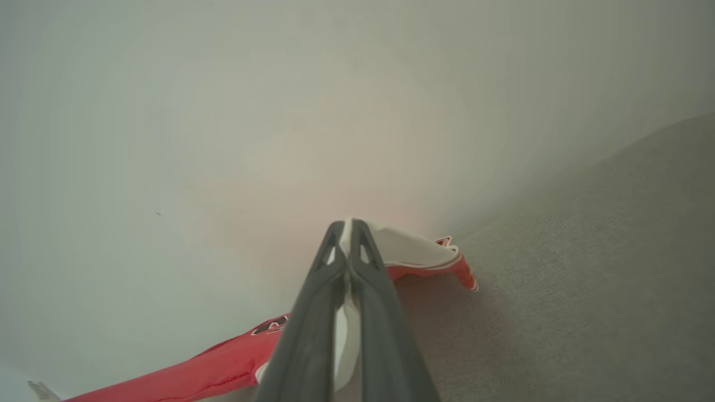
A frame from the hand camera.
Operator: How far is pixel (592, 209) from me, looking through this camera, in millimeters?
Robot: Roughly 242 millimeters.
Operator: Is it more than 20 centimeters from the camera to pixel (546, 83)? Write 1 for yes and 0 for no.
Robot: 1
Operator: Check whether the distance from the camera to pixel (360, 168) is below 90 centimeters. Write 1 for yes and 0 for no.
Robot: 1
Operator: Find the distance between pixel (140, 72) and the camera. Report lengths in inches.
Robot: Roughly 13.7 inches.
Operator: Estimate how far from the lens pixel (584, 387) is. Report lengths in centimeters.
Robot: Roughly 15.4 centimeters.
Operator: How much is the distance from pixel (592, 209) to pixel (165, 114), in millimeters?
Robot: Roughly 519 millimeters.
